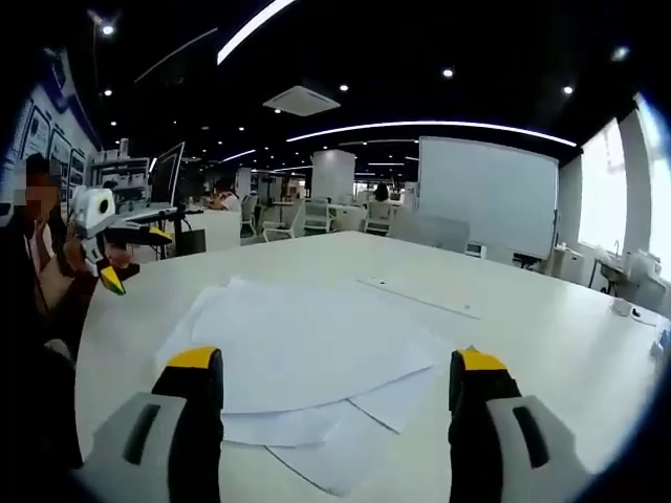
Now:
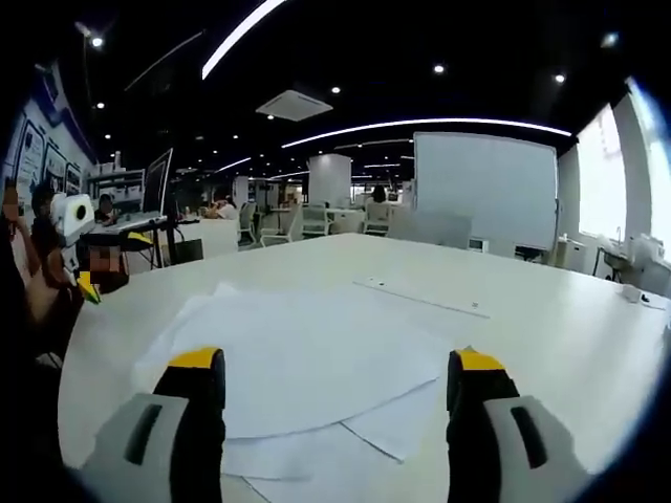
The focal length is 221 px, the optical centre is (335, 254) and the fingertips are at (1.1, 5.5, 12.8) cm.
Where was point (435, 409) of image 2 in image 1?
[429, 391]
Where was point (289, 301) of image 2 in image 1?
[298, 295]
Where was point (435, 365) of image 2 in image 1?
[430, 356]
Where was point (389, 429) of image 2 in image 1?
[389, 406]
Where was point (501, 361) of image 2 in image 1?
[502, 360]
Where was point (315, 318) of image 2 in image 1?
[321, 311]
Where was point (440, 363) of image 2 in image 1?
[435, 354]
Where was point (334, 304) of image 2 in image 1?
[339, 299]
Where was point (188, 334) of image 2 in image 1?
[203, 324]
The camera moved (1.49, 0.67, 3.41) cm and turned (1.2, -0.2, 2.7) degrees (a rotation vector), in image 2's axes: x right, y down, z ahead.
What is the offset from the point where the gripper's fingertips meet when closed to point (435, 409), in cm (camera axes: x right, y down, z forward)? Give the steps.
Match in image 1: (429, 391)
Lens distortion: too large to triangulate
Depth ~ 14.7 cm
Right of the camera ~ 8.9 cm
Down from the camera ~ 13.9 cm
From the fingertips = (right, down, depth) - fingertips = (8.9, 13.9, 14.7) - (1.1, 5.5, 12.8) = (7.8, 8.4, 1.9) cm
If I closed now, would that point be between the fingertips? no
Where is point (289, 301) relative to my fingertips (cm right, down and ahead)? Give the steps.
Match in image 1: (298, 295)
Lens distortion: small
Corrected for the turn = (298, 295) rotated by (-1.2, 0.2, -2.7) degrees = (301, 301)
Parallax in x = 301 - 289 = 12 px
Pixels from centre = 301 - 335 = -34 px
Depth = (focal length * move right - pixels from centre * move ahead) / parallax = (221 * 1.49 - (-34) * 3.41) / 12 = (329.29 - (-115.94)) / 12 = 445.23 / 12 = 37.1 cm
Right of the camera ~ -8.0 cm
Down from the camera ~ 8.1 cm
From the fingertips = (right, down, depth) - fingertips = (-8.0, 8.1, 37.1) - (1.1, 5.5, 12.8) = (-9.1, 2.6, 24.3) cm
If I closed now, would that point be between the fingertips? no
